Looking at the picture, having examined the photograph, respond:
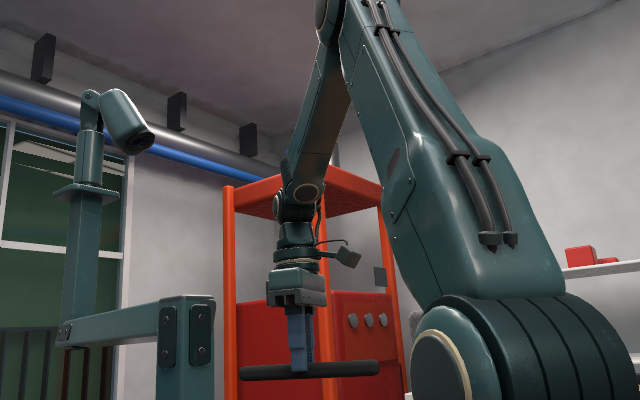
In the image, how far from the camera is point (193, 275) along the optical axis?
532.0 cm

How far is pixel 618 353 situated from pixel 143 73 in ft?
18.012

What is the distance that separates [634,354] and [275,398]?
2824 mm

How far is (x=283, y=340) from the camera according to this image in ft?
13.238

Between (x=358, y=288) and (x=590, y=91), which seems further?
(x=358, y=288)

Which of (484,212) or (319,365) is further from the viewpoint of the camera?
(319,365)

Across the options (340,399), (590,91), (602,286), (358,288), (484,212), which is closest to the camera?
(484,212)

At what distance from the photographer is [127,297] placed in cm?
455.7

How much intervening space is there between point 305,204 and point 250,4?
394.2cm

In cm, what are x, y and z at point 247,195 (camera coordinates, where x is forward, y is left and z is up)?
(457.1, 70.4, 4.4)

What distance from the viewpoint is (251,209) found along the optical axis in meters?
4.691

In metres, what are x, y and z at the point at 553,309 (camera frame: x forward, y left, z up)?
(0.230, -0.114, -0.053)

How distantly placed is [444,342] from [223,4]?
440.5 cm

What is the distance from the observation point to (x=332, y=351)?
11.910 ft

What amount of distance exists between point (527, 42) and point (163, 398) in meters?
5.415

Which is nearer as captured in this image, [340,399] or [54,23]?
[340,399]

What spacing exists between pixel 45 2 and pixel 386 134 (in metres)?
4.637

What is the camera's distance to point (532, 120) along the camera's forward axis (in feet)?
15.536

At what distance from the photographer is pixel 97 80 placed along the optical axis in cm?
488.9

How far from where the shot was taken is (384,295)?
446.5 cm

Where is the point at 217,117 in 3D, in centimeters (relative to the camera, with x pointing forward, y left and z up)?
(618.7, 134.8, 108.5)

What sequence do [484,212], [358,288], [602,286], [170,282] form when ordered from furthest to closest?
[358,288] → [170,282] → [602,286] → [484,212]

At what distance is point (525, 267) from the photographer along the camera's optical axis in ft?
0.801
